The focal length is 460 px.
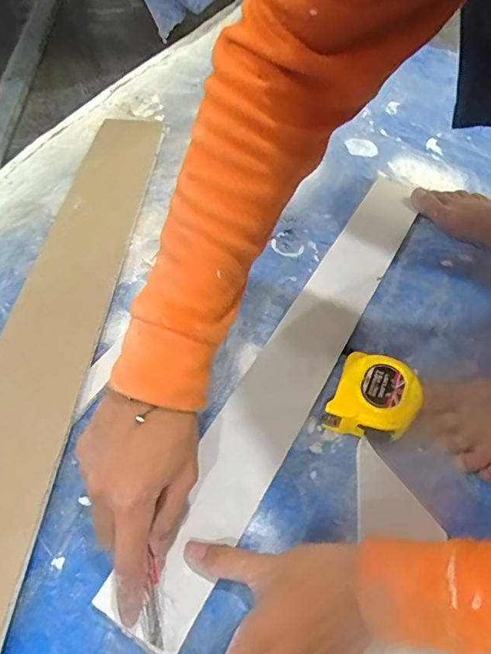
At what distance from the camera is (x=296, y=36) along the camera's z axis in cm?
29.3

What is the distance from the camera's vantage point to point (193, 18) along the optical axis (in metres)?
0.915

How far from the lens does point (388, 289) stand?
54.4cm

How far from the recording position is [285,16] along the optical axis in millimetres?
288

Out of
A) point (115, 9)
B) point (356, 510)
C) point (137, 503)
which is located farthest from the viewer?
point (115, 9)

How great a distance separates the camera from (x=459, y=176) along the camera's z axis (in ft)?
2.186

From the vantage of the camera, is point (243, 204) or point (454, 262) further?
point (454, 262)

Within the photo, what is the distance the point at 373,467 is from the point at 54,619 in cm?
27.7

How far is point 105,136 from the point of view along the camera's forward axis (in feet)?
2.307

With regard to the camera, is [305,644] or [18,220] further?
[18,220]

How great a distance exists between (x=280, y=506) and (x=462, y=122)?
0.444 meters

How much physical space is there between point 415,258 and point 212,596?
17.28 inches

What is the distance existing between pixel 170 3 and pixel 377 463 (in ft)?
2.890

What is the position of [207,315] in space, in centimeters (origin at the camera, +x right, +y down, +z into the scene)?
(-2.8, -0.8, 33.5)

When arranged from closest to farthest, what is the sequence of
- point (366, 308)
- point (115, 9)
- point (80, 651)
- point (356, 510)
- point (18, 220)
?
point (80, 651) → point (356, 510) → point (366, 308) → point (18, 220) → point (115, 9)

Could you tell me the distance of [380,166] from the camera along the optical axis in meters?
0.683

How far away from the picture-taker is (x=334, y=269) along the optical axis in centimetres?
54.2

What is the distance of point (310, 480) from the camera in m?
0.409

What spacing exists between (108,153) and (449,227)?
0.482 meters

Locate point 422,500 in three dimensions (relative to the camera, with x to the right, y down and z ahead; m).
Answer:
(0.156, 0.152, 0.404)

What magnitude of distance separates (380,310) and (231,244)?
25.9cm

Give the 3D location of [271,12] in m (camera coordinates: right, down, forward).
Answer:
(0.017, -0.198, 0.290)

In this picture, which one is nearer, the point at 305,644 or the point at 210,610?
the point at 305,644
